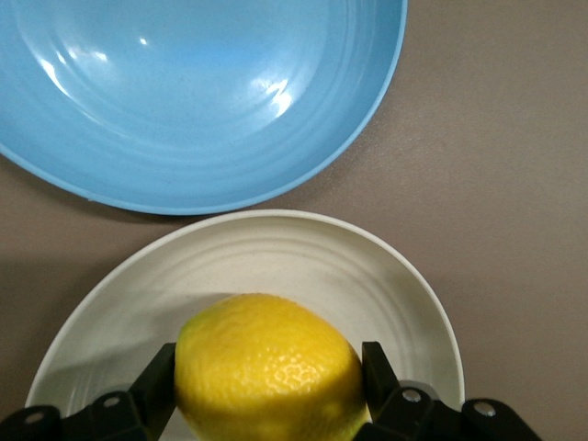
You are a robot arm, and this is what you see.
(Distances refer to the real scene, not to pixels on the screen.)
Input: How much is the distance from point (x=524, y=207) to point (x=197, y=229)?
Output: 20.0 centimeters.
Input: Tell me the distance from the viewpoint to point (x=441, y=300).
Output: 21.6 centimeters.
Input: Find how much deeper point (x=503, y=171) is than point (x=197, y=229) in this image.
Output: 5.6 centimeters.
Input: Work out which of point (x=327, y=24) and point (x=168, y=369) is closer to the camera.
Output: Point (x=168, y=369).
